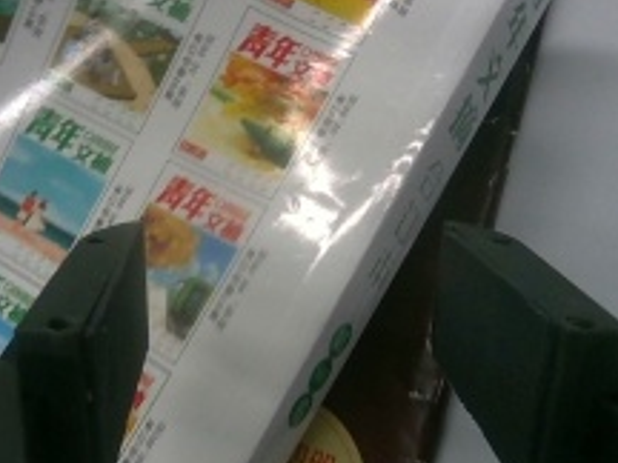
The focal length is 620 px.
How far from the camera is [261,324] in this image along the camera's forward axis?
111 mm

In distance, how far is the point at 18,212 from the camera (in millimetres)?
123

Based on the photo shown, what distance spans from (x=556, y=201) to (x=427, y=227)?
0.091 ft

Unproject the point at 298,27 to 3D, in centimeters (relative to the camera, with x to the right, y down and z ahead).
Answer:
(-0.2, -3.9, 12.0)

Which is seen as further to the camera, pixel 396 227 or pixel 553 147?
pixel 553 147

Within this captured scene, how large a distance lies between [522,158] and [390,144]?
52mm

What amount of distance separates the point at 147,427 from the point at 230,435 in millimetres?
16

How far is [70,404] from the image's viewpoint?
0.063 metres

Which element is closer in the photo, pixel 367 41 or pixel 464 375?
pixel 464 375

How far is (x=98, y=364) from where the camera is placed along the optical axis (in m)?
0.066

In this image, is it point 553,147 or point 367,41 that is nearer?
point 367,41

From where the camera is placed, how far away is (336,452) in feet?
0.421

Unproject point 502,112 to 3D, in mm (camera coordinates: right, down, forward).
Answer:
(46, -29, 155)

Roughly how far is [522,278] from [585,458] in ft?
0.069

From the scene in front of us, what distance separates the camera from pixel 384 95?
0.376ft

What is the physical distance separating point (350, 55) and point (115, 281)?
66 mm

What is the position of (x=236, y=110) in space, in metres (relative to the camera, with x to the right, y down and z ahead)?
(-0.014, -0.024, 0.120)

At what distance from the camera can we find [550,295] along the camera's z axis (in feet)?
0.246

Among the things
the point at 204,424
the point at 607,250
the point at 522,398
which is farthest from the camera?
the point at 607,250

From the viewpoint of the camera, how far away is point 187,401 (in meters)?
0.111

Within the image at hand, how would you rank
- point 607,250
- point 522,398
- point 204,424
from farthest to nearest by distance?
point 607,250 → point 204,424 → point 522,398

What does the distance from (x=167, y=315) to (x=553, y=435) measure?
0.069m

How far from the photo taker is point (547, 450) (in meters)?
0.070
